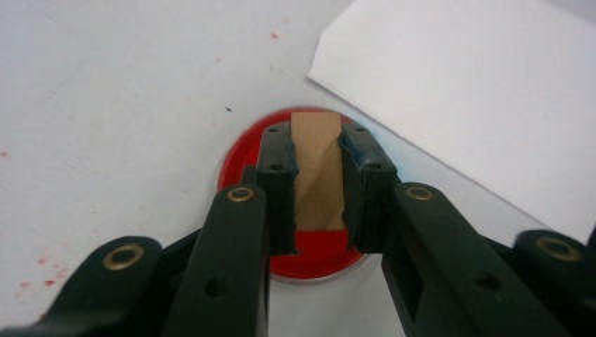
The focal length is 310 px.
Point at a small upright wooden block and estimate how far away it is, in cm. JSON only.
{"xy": [319, 190], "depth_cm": 10.0}
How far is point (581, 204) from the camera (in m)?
0.141
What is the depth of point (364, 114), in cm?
15.6
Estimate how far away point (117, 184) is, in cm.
15.2
